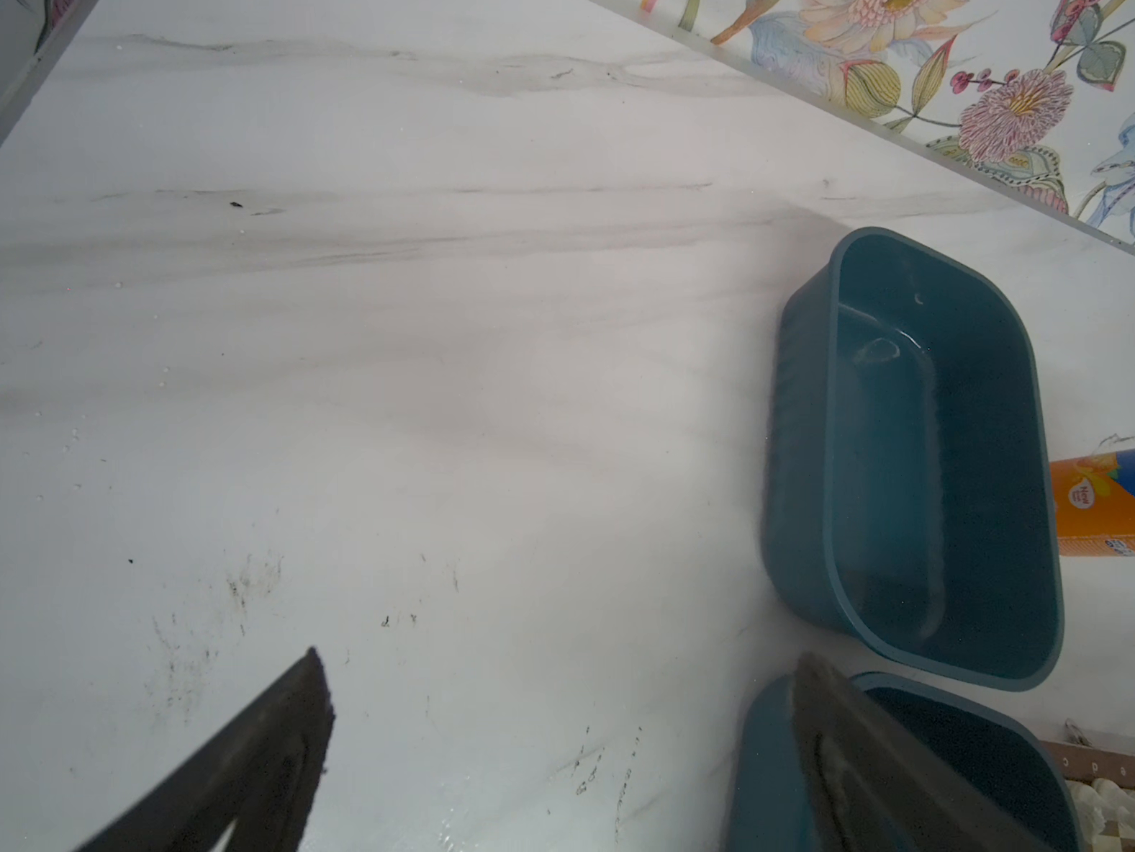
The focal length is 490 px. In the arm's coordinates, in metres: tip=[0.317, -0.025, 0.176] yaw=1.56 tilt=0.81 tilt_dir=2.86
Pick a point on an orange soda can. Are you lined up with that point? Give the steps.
Orange soda can: pixel (1132, 493)
Where the gripper would land if lowered vertically: (469, 617)
Offset right in the image ≈ 0.409 m
Offset up in the image ≈ 0.061 m
Image right, in the arm's axes = (cos(yaw), sin(yaw)) = (cos(1.56), sin(1.56)) = (0.011, 1.000)
Image up, in the arm's axes = (-sin(yaw), cos(yaw)) = (-1.000, 0.011)
Move = offset right × image right + offset up × image up = 0.409 × (0.011, 1.000) + 0.061 × (-1.000, 0.011) = (-0.057, 0.410) m
Target = tip + move = (0.317, -0.025) + (-0.057, 0.410) = (0.260, 0.385) m
Length of the move = √((-0.057)² + 0.410²) = 0.414 m
Lined up (within 0.02 m)? 0.414 ≥ 0.02, so no
